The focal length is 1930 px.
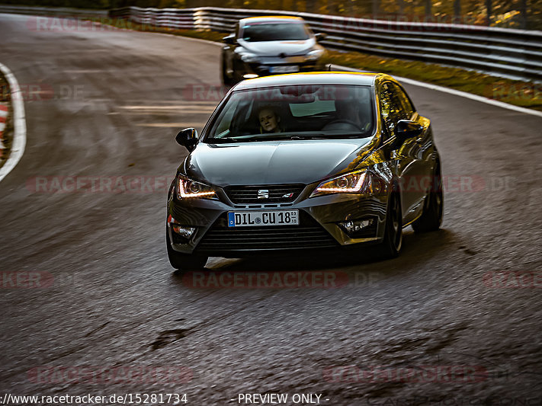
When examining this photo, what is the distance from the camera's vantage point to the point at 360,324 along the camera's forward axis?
1160cm

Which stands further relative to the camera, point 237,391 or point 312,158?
point 312,158

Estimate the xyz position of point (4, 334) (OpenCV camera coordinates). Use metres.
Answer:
(-1.71, 0.84, 12.39)

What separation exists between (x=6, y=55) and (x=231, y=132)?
46.9 meters

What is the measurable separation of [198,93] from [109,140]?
34.1 ft

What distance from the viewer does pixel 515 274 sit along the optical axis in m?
13.6

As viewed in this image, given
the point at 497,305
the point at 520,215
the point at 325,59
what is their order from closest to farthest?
the point at 497,305, the point at 520,215, the point at 325,59

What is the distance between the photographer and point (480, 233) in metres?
16.7

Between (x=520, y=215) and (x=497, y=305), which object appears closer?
(x=497, y=305)

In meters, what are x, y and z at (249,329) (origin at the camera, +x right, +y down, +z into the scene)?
(-0.13, 0.77, 11.75)

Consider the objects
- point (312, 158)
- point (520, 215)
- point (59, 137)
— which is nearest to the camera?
point (312, 158)

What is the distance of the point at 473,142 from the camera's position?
27.8 meters

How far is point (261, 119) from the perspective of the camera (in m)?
16.8

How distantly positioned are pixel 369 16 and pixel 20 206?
115 feet

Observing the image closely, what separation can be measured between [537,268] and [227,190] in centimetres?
239

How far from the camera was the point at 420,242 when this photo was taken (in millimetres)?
16572

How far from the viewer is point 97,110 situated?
127 feet

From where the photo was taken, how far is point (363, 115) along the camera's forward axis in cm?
1647

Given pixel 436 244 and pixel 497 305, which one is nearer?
pixel 497 305

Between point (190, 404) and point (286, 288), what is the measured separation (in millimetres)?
4509

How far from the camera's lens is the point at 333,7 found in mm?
64054

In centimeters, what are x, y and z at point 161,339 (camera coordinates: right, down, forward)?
(-66, 82, 1160)

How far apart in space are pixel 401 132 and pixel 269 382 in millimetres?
6521
